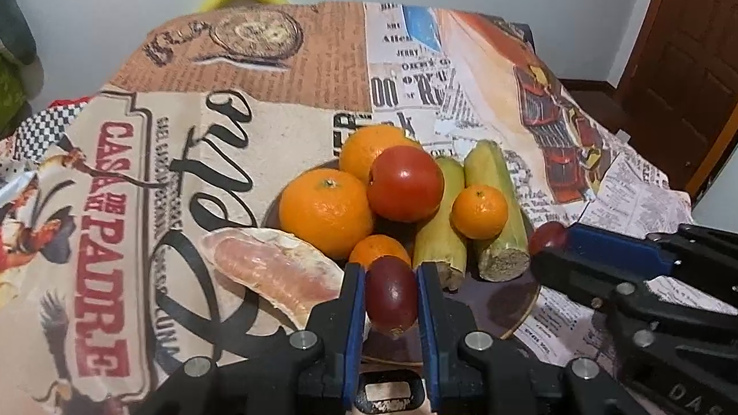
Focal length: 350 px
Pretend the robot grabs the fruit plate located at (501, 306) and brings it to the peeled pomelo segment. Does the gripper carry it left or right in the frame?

left

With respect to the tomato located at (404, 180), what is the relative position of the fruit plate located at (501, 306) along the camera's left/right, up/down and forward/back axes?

right: 2.4 inches, down: 3.0 inches, forward: 0.0 inches

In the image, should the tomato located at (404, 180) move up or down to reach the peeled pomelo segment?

down

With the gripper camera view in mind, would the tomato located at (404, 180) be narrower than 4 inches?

yes

